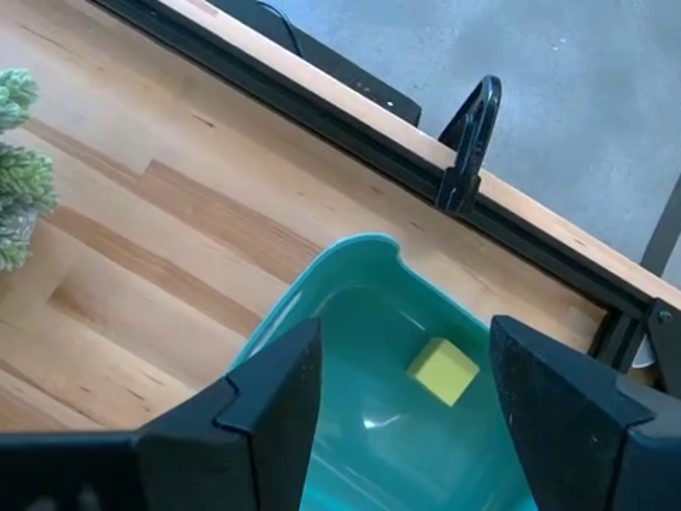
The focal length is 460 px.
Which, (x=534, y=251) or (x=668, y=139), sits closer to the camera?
(x=534, y=251)

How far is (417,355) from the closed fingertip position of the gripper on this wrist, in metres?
0.211

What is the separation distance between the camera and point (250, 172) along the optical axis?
32.1 cm

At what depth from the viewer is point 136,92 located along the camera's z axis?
32.4 cm

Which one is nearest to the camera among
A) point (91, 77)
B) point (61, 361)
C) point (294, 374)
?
point (294, 374)

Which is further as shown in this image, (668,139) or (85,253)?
(668,139)

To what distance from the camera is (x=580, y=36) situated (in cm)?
128.6

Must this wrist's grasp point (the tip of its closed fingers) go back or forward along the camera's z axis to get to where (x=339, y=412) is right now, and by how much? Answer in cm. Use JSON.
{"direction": "forward", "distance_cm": 19.6}

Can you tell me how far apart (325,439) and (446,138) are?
9.58 inches

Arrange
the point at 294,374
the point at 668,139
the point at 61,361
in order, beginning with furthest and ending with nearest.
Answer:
the point at 668,139 > the point at 61,361 > the point at 294,374

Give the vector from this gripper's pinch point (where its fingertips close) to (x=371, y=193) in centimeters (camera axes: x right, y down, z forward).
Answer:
(0.5, -6.2, 21.4)

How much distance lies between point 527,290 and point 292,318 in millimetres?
165

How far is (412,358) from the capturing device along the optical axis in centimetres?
31.0

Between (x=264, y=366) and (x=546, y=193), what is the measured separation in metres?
1.275

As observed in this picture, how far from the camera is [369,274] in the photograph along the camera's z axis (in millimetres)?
303

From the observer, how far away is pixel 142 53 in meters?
0.328

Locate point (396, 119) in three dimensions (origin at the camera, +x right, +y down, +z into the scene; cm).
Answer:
(4.0, -9.6, 32.5)

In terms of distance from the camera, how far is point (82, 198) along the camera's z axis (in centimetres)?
31.4

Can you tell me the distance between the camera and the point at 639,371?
30.8 cm

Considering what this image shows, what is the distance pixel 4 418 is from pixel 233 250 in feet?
0.564

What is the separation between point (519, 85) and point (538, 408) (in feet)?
4.444

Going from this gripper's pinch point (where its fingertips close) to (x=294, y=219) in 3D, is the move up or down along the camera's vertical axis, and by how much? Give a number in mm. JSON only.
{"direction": "up", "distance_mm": 43}

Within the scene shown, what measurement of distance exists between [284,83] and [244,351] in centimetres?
18.6

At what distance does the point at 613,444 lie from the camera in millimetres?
59

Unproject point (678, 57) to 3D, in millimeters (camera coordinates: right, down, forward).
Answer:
(1003, -587, 1294)

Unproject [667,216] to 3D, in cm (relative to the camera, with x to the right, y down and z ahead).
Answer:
(90.9, -10.8, 121.7)
